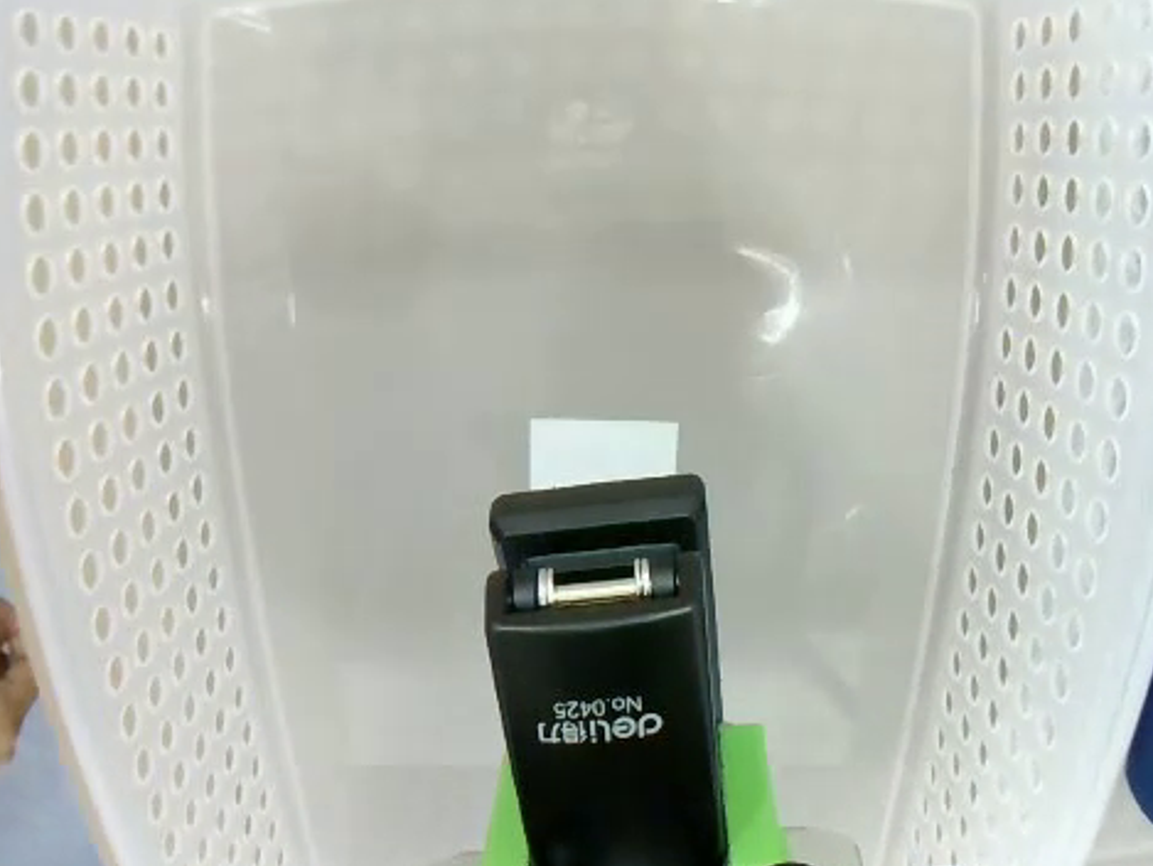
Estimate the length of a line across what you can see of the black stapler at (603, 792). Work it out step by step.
Actual span ≈ 2.7 cm
Endpoints: (520, 799), (724, 784)
Apparent span = √((724 - 520)² + (799 - 784)²) = 205 px
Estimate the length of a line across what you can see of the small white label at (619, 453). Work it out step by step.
Actual span ≈ 3.5 cm
Endpoints: (529, 453), (677, 453)
Apparent span = 677 - 529 = 148 px
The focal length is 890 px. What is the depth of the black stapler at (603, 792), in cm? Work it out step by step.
Distance = focal length × actual span / apparent span = 890 × 2.7 / 205 = 11.7 cm
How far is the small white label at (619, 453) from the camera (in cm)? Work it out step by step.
Distance = focal length × actual span / apparent span = 890 × 3.5 / 148 = 21.0 cm
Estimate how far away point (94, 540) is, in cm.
16.6
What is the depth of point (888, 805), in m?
0.253
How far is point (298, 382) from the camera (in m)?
0.207
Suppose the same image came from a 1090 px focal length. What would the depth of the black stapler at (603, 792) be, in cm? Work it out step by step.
Distance = focal length × actual span / apparent span = 1090 × 2.7 / 205 = 14.4 cm
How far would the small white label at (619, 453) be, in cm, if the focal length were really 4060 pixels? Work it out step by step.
Distance = focal length × actual span / apparent span = 4060 × 3.5 / 148 = 96.0 cm
